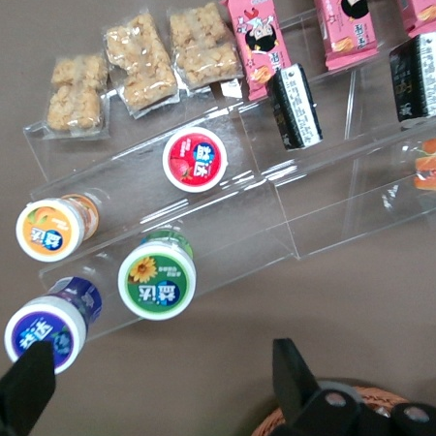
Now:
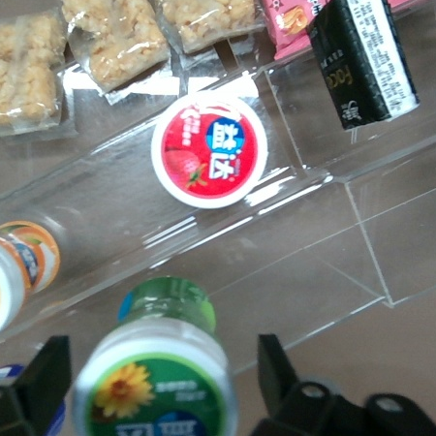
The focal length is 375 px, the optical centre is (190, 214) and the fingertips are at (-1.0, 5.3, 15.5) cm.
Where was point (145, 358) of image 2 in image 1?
[154, 255]
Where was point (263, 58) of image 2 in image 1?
[244, 93]
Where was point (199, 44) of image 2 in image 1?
[198, 84]
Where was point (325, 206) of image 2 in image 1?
[261, 196]
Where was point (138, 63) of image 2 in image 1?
[156, 95]
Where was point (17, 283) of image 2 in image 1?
[82, 227]
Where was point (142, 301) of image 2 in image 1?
[153, 239]
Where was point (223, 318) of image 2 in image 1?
[198, 259]
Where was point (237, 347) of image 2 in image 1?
[205, 278]
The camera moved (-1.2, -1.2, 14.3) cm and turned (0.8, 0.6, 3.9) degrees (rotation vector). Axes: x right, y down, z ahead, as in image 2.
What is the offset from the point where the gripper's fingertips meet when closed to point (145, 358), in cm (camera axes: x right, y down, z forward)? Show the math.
Match in image 1: (154, 255)
Lens distortion: small
Without the rotation = (154, 255) rotated by (-0.8, -0.6, -3.9) degrees = (153, 263)
Parallax in y = 263 − 358 = -95 px
Pixels from centre = 263 − 214 = 49 px
Depth = (focal length × move down − pixels from centre × move ahead) / parallax = (375 × (-1.2) − 49 × 14.3) / (-95) = (-450 − 700.7) / (-95) = -1150.7 / (-95) = 12.1 cm
Right of the camera = (x − centre x) × depth / focal length = (145 − 190) × 12.1 / 375 = -1.5 cm
Down from the camera = (y − centre y) × depth / focal length = (358 − 214) × 12.1 / 375 = 4.6 cm
From the fingertips = (right, down, depth) − fingertips = (-1.5, 4.6, 12.1) − (-1.0, 5.3, 15.5) = (-0.5, -0.7, -3.4) cm
Between the fingers? maybe
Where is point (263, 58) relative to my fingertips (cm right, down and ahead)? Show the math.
Match in image 1: (244, 93)
Lens distortion: small
Without the rotation = (244, 93) rotated by (-0.8, -0.6, -3.9) degrees = (232, 96)
Parallax in y = 96 − 58 = 38 px
Pixels from centre = 96 − 214 = -118 px
Depth = (focal length × move down − pixels from centre × move ahead) / parallax = (375 × (-1.2) − (-118) × 14.3) / 38 = (-450 − (-1687.4)) / 38 = 1237.4 / 38 = 32.6 cm
Right of the camera = (x − centre x) × depth / focal length = (263 − 190) × 32.6 / 375 = 6.3 cm
Down from the camera = (y − centre y) × depth / focal length = (58 − 214) × 32.6 / 375 = -13.6 cm
From the fingertips = (right, down, depth) − fingertips = (6.3, -13.6, 32.6) − (-1.0, 5.3, 15.5) = (7.3, -18.9, 17.1) cm
Between the fingers? no
